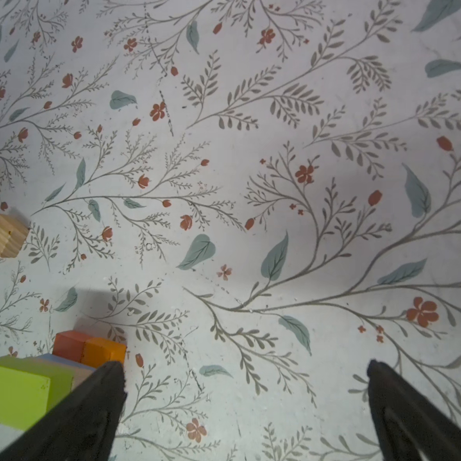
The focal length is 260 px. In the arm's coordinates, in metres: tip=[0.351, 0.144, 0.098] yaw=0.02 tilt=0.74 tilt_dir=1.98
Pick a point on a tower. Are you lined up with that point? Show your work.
Tower: at (15, 390)
Where the gripper would land if lowered vertically: (285, 336)
Gap right in the picture ≈ -0.152 m
Gap up in the picture ≈ -0.026 m
Picture right, in the arm's axes = (cos(yaw), sin(yaw)) = (cos(0.02), sin(0.02)) = (1.000, 0.020)
Picture up, in the arm's axes = (-sin(yaw), cos(yaw)) = (-0.020, 1.000)
Move = gap right × picture right + gap up × picture up = -0.152 × (1.000, 0.020) + (-0.026) × (-0.020, 1.000) = (-0.151, -0.029) m
Goal = tip + move = (0.351, 0.144) + (-0.151, -0.029) = (0.200, 0.115) m
Length of the move = √((-0.151)² + (-0.029)²) = 0.154 m
Lined up (within 0.02 m)? 0.154 ≥ 0.02, so no
